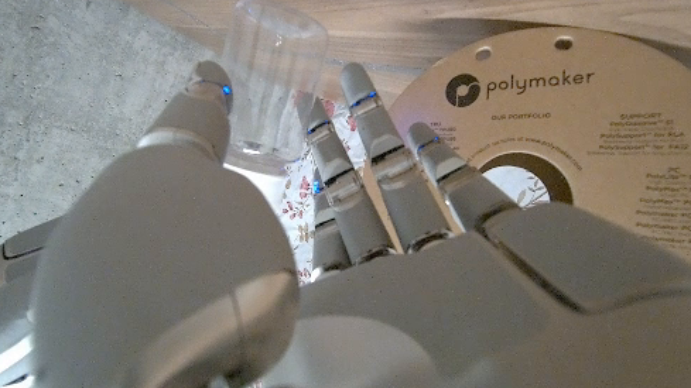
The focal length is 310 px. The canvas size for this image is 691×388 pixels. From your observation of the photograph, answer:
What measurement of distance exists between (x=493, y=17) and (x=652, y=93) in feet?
0.302

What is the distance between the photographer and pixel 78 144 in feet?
2.034

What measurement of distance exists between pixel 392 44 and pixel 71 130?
69.1 centimetres

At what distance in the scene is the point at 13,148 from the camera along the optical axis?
1.796 feet

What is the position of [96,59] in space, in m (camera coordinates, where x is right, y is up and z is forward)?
(-0.521, 0.258, 0.597)

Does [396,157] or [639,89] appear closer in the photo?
[396,157]

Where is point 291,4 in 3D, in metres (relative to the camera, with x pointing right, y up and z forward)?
(-0.056, 0.176, 0.307)

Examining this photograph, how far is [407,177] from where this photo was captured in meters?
0.126

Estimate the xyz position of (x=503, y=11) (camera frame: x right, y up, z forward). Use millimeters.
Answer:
(97, 105, 206)

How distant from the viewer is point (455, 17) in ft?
0.757

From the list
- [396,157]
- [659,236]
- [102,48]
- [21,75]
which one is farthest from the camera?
[102,48]

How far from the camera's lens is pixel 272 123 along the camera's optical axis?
5.63 inches

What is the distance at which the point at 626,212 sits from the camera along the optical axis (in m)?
0.185

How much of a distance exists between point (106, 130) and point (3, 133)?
16.8 cm

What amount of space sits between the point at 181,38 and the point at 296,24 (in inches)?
28.65

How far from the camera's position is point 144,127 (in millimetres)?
704

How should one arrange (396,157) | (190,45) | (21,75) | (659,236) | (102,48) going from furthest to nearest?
1. (190,45)
2. (102,48)
3. (21,75)
4. (659,236)
5. (396,157)

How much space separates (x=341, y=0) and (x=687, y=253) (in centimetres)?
26.3

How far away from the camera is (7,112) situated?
52.6 cm

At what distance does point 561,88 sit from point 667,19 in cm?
4.6

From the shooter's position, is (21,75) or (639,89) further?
(21,75)

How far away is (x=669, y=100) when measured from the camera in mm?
181

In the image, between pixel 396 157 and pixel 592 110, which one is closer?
pixel 396 157
